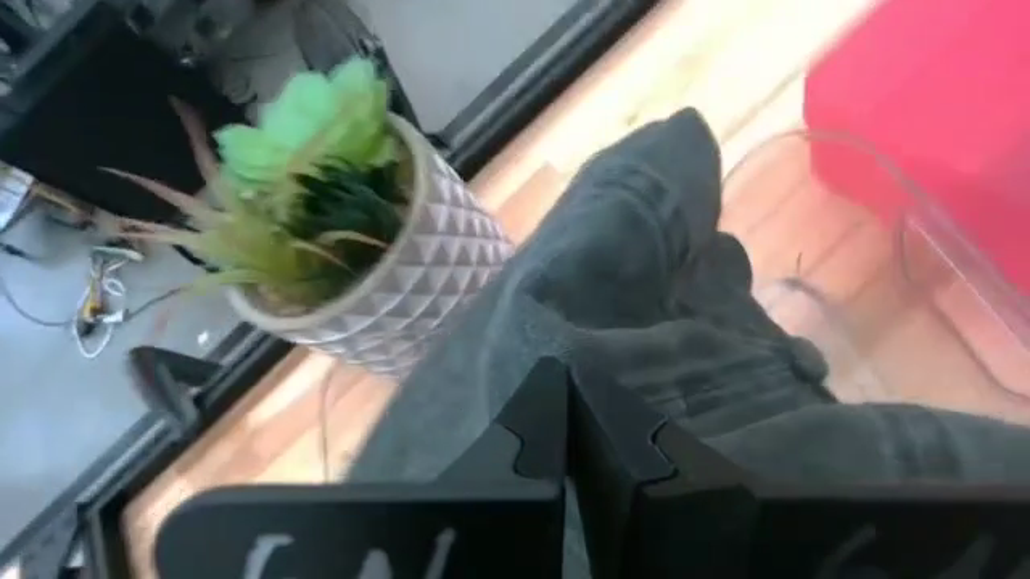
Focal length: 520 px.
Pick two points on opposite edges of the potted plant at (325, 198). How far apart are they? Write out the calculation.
True size ~ 12.5 cm
Edge pixels: (229, 295), (404, 120)
Apparent size = sqrt((404 - 229)**2 + (295 - 120)**2) = 247 px
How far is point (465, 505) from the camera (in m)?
0.04
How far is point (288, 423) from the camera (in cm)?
37.7
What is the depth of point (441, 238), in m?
0.26
